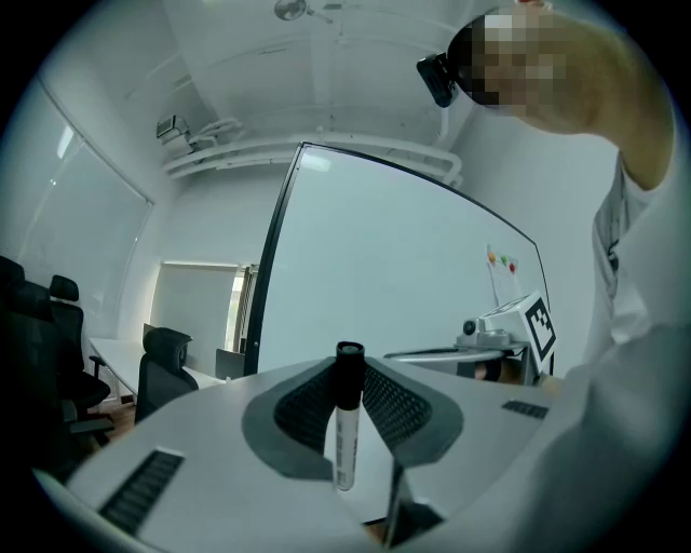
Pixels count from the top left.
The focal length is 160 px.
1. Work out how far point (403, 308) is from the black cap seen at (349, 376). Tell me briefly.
Looks like 0.212 m.
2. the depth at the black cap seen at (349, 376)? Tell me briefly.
0.091 m or so.
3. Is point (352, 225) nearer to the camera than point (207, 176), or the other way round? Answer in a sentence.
Point (352, 225) is nearer.
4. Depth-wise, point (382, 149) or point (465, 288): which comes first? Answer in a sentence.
That would be point (465, 288).
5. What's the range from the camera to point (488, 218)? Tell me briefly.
Close to 0.443 m.
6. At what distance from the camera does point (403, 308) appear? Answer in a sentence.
It's about 0.278 m away.
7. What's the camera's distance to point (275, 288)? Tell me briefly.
Roughly 0.235 m from the viewpoint.
